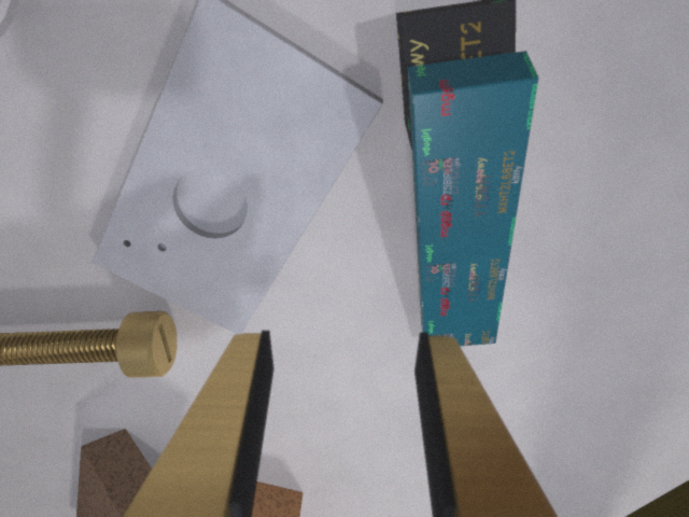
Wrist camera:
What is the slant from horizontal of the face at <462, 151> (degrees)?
23
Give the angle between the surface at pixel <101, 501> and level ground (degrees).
42
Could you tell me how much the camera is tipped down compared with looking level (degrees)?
63
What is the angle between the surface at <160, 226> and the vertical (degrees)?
90
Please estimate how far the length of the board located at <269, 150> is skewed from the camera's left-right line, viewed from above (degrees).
59
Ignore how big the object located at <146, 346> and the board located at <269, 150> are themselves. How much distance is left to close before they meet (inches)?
0.4
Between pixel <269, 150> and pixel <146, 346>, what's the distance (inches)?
5.0
